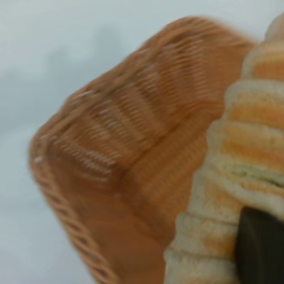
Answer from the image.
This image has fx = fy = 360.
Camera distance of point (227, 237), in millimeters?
113 mm

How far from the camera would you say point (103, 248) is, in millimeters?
270 mm

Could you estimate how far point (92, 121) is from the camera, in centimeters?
35 cm

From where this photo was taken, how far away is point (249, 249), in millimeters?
100 mm

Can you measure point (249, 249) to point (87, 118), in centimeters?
26 cm

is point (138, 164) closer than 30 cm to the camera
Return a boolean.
false

